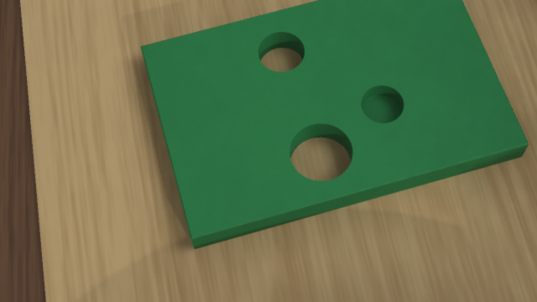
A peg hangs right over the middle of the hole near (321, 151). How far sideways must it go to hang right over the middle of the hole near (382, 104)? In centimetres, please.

approximately 2.9 cm

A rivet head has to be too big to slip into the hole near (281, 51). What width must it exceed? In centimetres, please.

approximately 1.7 cm

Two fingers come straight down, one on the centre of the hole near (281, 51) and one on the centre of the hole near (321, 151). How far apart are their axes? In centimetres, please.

approximately 4.4 cm

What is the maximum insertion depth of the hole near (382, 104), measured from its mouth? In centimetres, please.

approximately 0.7 cm

